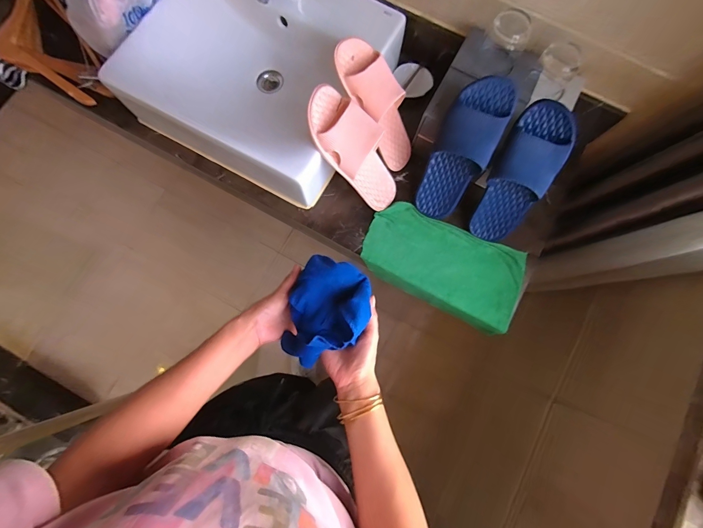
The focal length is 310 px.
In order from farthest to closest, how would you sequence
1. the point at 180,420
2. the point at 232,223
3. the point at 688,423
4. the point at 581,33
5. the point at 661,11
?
the point at 232,223, the point at 581,33, the point at 661,11, the point at 688,423, the point at 180,420

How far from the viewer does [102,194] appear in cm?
147.7

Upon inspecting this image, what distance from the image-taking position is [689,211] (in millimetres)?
541

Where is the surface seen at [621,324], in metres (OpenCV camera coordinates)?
(0.591, 0.133, 0.671)

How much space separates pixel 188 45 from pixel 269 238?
0.84 m

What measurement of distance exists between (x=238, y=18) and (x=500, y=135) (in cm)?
66.5

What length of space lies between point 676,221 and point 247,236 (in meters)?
1.39

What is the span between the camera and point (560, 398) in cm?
71.6

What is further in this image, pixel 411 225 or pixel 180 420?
pixel 411 225

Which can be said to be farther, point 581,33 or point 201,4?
point 201,4

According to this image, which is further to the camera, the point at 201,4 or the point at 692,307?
the point at 201,4

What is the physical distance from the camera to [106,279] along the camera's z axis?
1.33 metres

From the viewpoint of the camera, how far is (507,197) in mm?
617

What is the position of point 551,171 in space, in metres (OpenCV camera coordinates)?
(0.351, -0.163, 0.538)

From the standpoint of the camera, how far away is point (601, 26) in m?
0.58

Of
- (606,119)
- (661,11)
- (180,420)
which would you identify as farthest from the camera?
(606,119)

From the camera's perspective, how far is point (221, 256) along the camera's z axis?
1.42m

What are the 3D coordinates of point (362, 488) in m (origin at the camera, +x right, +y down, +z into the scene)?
(0.012, 0.254, 0.346)

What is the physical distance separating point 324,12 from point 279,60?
0.14 meters

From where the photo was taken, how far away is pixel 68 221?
146.9cm

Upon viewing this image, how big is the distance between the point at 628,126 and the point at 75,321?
1.95 metres

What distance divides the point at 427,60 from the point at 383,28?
13.8 centimetres

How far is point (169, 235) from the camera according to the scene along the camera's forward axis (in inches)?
55.86
